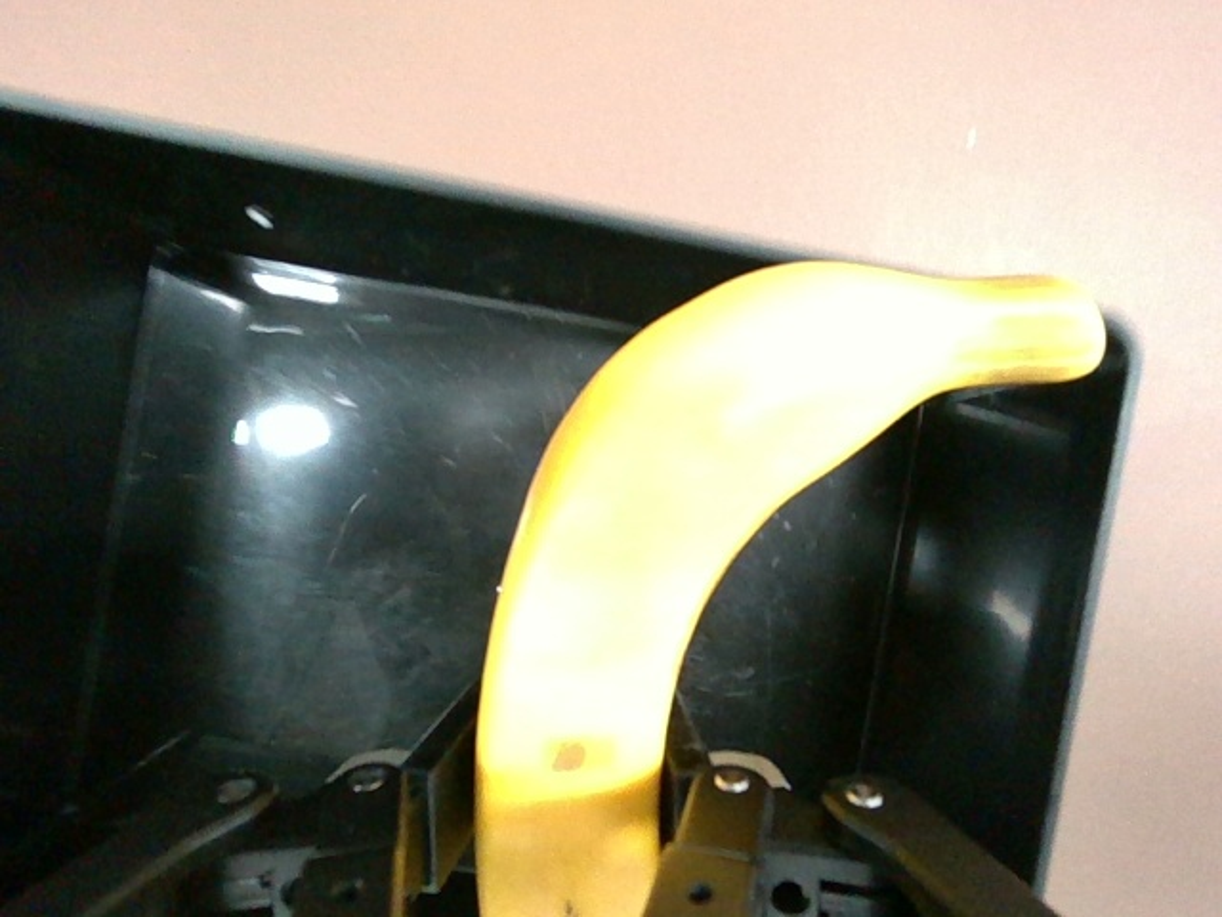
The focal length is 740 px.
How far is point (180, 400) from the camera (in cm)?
27.3
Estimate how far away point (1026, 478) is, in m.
0.227
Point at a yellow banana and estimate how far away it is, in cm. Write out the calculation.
Pixel: (766, 381)
Edges: (477, 811), (923, 277)
Size in the image = √((923 - 477)² + (811 - 277)²) = 696 px
True size ≈ 11.1 cm
Depth = focal length × true size / size in the image = 740 × 11.1 / 696 = 11.8 cm
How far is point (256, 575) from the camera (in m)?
0.277
